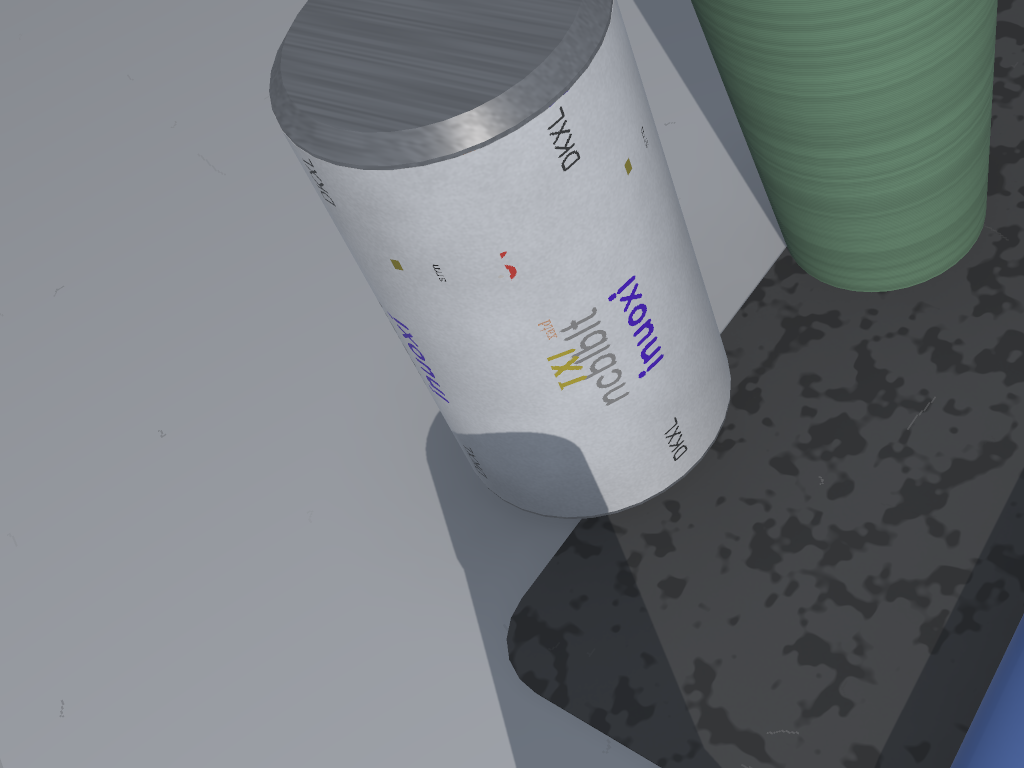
The camera is separated from the can seen at 515,235 by 11 inches.
In this image, the depth of the spot at 144,38 is roughly 21 inches.
Along the camera's viewing axis, the spot at 883,389 is 14 inches out.
The spot at 49,711 sits 14 inches from the camera.
The camera's distance to the spot at 571,81 comes out to 10 inches.
The camera is separated from the spot at 447,686 by 13 inches.
The estimated depth of the spot at 877,120 from the camera is 12 inches.
